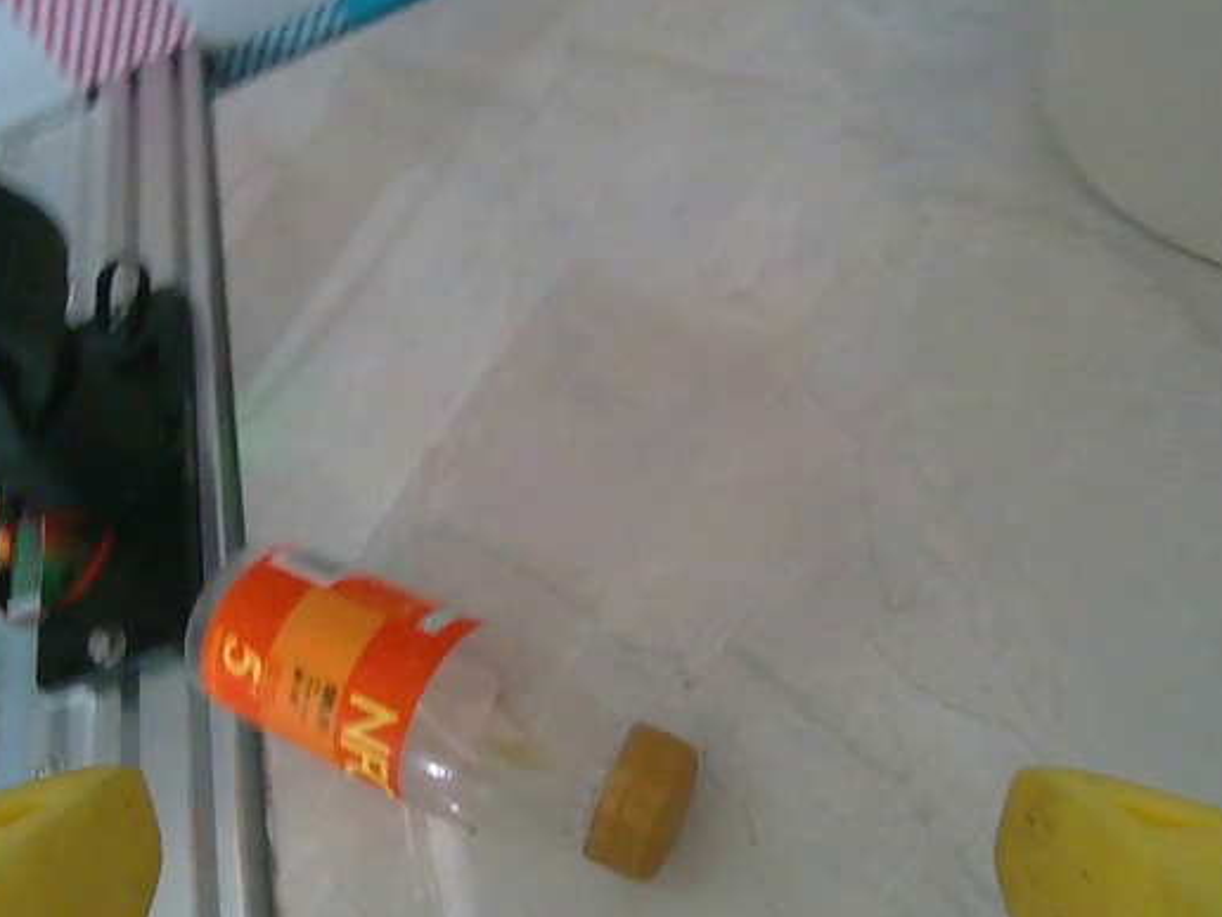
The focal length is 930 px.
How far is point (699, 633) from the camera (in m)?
0.30
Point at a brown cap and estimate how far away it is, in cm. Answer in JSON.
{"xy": [652, 780], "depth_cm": 24.7}
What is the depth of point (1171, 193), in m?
0.32
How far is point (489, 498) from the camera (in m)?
0.35
